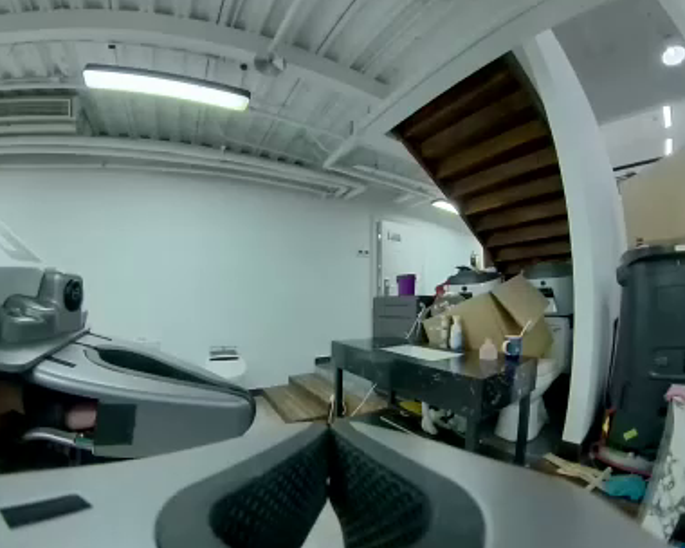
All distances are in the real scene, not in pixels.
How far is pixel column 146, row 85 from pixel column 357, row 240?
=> Approximately 3011mm.
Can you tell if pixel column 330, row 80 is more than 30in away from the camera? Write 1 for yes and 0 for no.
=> 1
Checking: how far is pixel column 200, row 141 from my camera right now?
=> Approximately 2738mm.
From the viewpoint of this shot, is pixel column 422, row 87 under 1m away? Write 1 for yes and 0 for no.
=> 0
